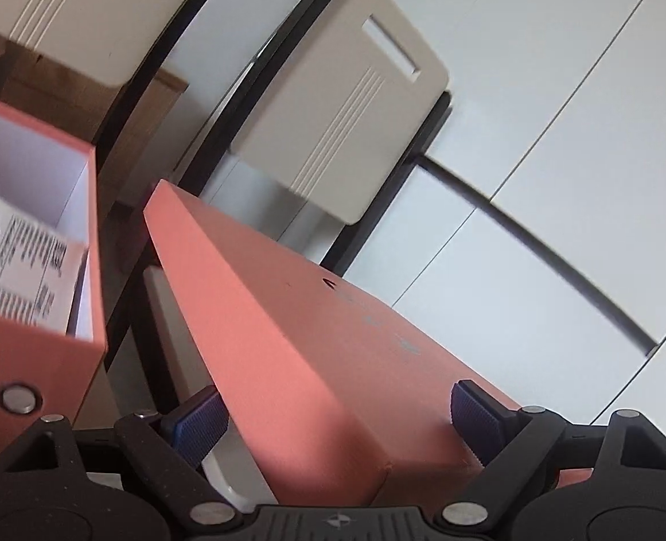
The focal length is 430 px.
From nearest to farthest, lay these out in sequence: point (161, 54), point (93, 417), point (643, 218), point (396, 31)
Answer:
1. point (93, 417)
2. point (161, 54)
3. point (643, 218)
4. point (396, 31)

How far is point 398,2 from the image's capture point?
3.072 ft

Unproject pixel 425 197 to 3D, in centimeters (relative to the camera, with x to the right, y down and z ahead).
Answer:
(15.7, -12.6, 71.5)

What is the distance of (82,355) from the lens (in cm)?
17.3

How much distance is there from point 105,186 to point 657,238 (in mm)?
1093

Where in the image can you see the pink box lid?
(298, 338)

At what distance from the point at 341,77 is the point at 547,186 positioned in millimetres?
348

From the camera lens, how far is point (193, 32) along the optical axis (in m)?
1.15

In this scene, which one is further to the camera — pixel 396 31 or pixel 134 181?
pixel 134 181

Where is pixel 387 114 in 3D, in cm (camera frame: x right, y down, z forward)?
(8.7, -25.2, 65.8)

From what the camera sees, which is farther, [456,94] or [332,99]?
[456,94]

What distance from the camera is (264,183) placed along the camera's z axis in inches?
40.99

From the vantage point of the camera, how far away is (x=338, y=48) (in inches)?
21.60

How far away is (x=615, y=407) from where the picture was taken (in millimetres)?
444

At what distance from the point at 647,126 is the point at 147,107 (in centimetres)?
97.2

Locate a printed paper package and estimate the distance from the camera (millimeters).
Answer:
(22, 269), 209 millimeters

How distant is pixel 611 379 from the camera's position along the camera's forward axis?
0.46 m

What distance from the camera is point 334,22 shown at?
522 mm

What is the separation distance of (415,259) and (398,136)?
21.0 cm
